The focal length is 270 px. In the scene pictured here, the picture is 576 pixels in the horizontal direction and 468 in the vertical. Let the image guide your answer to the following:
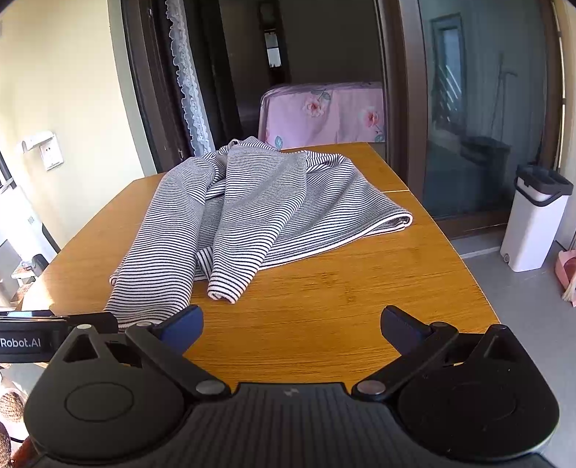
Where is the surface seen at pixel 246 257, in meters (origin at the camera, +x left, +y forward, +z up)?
(0.037, 0.239, -0.020)

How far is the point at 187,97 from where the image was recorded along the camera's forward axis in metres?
0.883

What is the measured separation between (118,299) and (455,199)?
123.5cm

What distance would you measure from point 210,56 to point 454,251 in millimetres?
3302

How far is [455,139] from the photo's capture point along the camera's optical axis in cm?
102.6

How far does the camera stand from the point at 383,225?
0.910 feet

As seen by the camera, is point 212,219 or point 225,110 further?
point 225,110

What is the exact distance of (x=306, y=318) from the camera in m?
0.202

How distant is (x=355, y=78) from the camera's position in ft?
9.521

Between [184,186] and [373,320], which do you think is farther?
[184,186]

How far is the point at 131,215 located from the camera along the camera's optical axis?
437 millimetres

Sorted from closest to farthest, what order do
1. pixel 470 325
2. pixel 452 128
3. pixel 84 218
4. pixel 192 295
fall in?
pixel 470 325 → pixel 192 295 → pixel 84 218 → pixel 452 128

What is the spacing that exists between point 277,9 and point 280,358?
12.039ft

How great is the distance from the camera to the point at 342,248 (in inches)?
10.52

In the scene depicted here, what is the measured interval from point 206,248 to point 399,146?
792mm

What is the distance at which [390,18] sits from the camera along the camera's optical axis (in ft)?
1.967

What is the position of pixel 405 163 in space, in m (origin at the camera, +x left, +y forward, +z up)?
(-0.390, 0.833, 0.237)

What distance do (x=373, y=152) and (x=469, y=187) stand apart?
31.43 inches

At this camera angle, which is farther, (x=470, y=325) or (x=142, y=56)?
(x=142, y=56)

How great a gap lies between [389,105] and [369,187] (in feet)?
2.003

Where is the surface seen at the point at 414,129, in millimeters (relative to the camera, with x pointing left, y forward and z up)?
(-395, 752, 333)

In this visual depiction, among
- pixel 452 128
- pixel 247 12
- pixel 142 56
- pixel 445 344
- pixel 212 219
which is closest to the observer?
pixel 445 344

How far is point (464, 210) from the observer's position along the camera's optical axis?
1.051 metres
